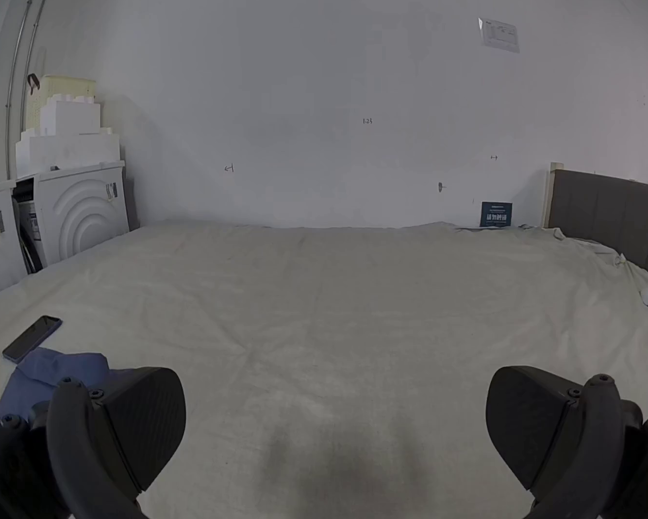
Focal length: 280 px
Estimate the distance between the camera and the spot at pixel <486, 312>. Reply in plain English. Measured from the camera, the spot at pixel <486, 312> is 48.5 cm away.
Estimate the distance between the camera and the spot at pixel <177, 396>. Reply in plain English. Measured from the camera, the spot at pixel <177, 396> is 7.9 cm away.
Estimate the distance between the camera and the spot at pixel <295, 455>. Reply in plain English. Measured from the camera, the spot at pixel <295, 455> is 25.6 cm away.
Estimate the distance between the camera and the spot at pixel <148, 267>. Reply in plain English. Measured from the camera, the spot at pixel <148, 267> is 70.5 cm away.
